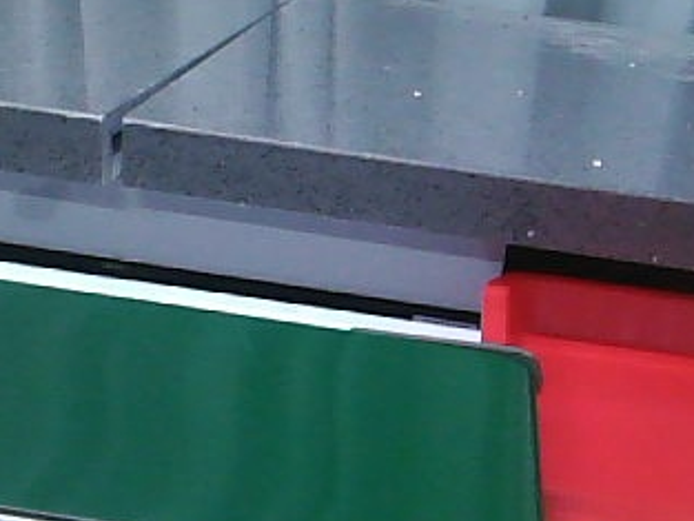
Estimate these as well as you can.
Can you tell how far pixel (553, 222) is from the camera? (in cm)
58.3 centimeters

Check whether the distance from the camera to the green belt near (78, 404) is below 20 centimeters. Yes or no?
no

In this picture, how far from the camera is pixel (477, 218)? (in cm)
58.9 centimeters

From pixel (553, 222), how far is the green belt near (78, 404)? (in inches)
11.9 inches

